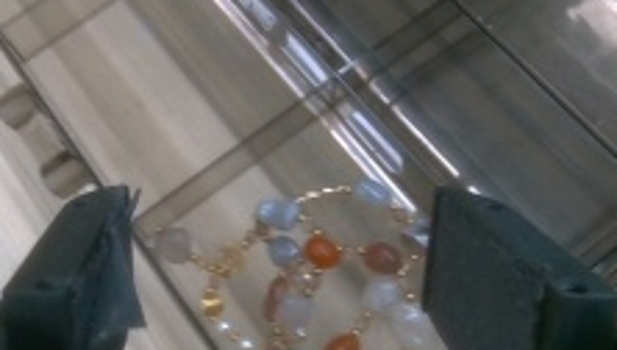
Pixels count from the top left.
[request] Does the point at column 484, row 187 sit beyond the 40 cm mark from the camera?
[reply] no
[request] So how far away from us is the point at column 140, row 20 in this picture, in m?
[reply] 0.222 m
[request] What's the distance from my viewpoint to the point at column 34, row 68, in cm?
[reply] 20.8 cm
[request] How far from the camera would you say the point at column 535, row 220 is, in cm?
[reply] 21.0 cm
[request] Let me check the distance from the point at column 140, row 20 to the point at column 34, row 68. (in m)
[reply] 0.043 m
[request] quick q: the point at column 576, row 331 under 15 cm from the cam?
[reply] yes
